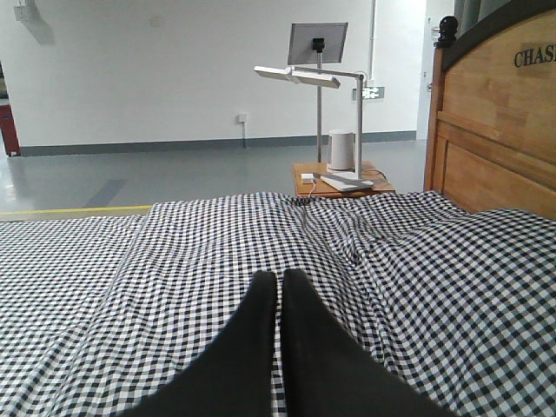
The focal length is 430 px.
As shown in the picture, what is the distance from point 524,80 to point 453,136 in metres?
0.417

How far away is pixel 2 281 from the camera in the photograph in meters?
1.107

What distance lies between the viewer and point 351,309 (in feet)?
2.620

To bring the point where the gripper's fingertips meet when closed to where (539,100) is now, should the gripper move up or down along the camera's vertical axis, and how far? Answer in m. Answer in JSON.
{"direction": "up", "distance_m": 0.228}

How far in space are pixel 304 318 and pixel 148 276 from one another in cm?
94.4

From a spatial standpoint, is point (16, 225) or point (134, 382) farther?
point (16, 225)

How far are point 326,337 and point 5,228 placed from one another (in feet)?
5.465

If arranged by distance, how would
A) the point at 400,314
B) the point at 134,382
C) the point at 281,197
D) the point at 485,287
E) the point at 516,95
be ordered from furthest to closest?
the point at 281,197 > the point at 516,95 > the point at 400,314 > the point at 485,287 > the point at 134,382

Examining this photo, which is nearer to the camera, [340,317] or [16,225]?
[340,317]

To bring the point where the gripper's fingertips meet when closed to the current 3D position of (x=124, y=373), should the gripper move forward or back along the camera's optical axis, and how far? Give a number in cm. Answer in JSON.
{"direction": "forward", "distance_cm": 54.1}

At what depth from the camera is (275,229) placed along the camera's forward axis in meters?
1.063

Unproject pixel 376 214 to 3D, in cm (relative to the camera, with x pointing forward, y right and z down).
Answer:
(135.2, 31.1, 6.2)

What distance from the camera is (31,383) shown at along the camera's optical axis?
75.5 cm

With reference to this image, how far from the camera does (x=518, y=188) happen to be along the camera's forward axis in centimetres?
102.8

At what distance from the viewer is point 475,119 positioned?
1.192 metres

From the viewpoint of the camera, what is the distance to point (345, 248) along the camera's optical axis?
1121 millimetres

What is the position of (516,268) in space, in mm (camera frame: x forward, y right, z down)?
(721, 398, 124)

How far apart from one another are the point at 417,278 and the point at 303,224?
1.428 ft

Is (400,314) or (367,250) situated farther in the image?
(367,250)

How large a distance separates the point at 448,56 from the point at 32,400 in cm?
133.4

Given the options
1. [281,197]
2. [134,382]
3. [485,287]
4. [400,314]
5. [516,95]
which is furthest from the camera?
[281,197]

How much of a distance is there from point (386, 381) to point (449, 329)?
28.91 inches

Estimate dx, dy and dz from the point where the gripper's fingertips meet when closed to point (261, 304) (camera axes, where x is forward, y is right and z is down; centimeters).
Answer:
(-4.5, -0.3, -1.1)

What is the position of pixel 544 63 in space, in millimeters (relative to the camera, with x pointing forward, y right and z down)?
(876, 540, -266)

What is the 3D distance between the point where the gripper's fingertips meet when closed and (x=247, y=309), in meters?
0.046

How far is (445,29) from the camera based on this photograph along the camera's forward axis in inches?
49.78

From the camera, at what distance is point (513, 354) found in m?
0.620
